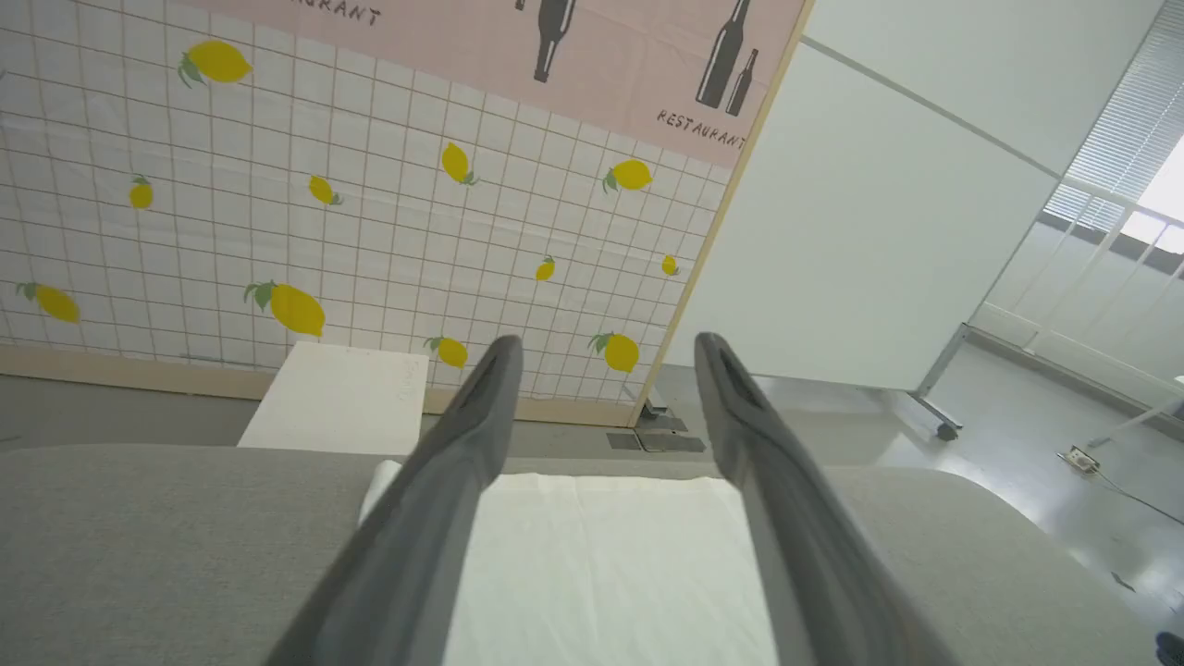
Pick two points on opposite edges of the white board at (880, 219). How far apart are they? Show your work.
Physical size ≈ 77.3 cm
Edges: (812, 378), (928, 109)
Size in the image = √((928 − 812)² + (378 − 109)²) = 293 px
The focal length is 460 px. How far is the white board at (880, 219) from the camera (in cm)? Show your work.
Depth = focal length × physical size / size in the image = 460 × 77.3 / 293 = 121.4 cm
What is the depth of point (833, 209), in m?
1.110
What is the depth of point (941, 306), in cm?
140.0
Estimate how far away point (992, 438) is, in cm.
172.7
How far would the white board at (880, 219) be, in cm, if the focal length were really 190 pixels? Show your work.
Depth = focal length × physical size / size in the image = 190 × 77.3 / 293 = 50.1 cm
